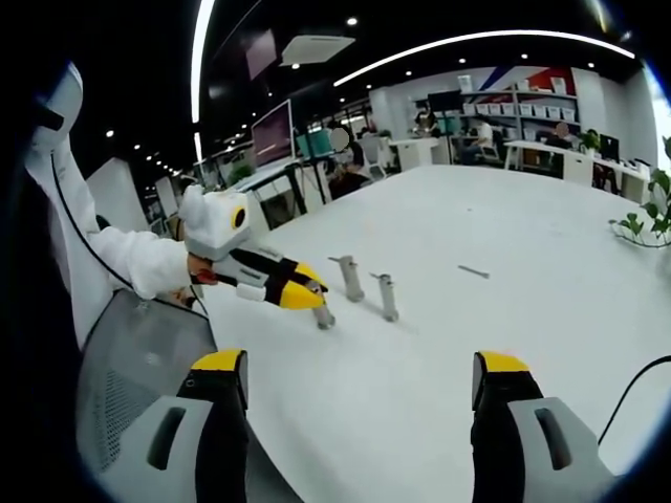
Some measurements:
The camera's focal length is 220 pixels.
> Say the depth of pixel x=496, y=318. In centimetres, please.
21.4 centimeters
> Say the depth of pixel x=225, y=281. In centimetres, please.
21.8 centimeters
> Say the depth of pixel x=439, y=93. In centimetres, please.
288.5 centimeters
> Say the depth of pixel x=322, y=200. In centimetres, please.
207.8 centimeters
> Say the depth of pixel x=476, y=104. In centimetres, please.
359.7 centimeters
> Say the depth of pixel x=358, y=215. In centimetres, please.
60.7 centimeters
